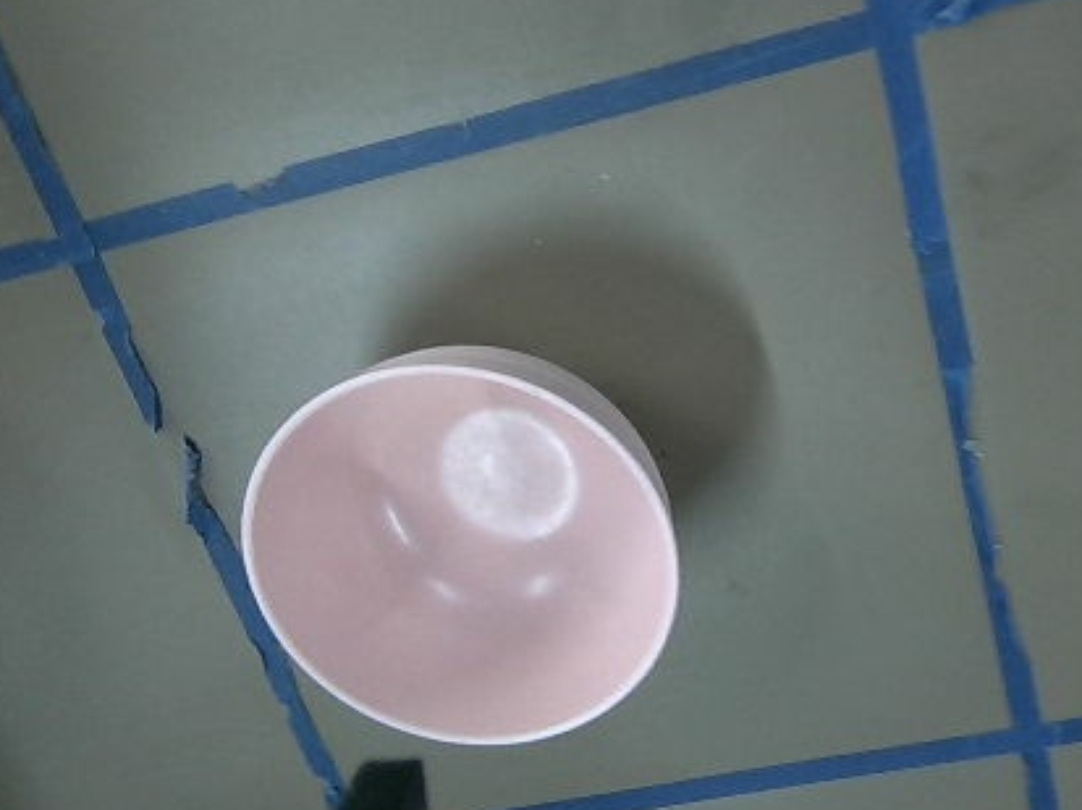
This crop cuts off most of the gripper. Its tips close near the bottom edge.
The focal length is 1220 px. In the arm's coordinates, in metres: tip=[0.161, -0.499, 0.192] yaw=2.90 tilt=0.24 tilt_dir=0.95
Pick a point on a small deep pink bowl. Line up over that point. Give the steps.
Small deep pink bowl: at (459, 538)
Spot straight below the gripper: (806, 319)
Gap right in the picture ≈ -0.111 m
Gap up in the picture ≈ -0.076 m
Picture right, in the arm's axes = (cos(yaw), sin(yaw)) = (cos(2.90), sin(2.90)) = (-0.971, 0.239)
Picture up, in the arm's axes = (-sin(yaw), cos(yaw)) = (-0.239, -0.971)
Move = gap right · picture right + gap up · picture up = -0.111 · (-0.971, 0.239) + (-0.076) · (-0.239, -0.971) = (0.126, 0.047) m
Target = tip + move = (0.161, -0.499) + (0.126, 0.047) = (0.287, -0.452) m
Length of the move = √(0.126² + 0.047²) = 0.134 m
Lined up already (within 0.02 m)? 0.134 ≥ 0.02, so no
